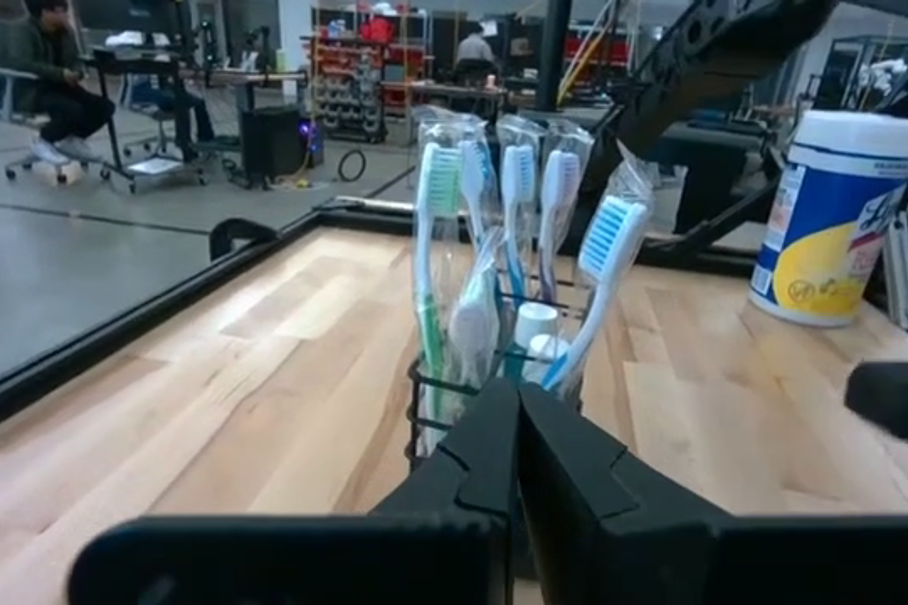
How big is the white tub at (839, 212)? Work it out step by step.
Physical size ≈ 21.4 cm
Edges: (798, 324), (865, 112)
Apparent size = √((865 - 798)² + (324 - 112)²) = 222 px
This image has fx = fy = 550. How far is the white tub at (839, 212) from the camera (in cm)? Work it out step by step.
Depth = focal length · physical size / apparent size = 550 · 21.4 / 222 = 53.0 cm
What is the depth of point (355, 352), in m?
0.46
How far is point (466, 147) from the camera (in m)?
0.23
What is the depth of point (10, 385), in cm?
35.2
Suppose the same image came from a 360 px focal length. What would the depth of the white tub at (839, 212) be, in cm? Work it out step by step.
Depth = focal length · physical size / apparent size = 360 · 21.4 / 222 = 34.7 cm
